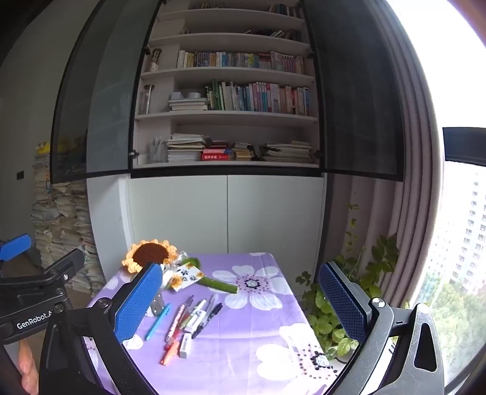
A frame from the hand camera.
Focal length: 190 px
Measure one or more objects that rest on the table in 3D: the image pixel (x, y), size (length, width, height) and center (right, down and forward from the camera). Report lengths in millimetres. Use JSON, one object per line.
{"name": "white eraser", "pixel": [194, 321], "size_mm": [64, 20, 15], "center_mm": [-109, 283, 347]}

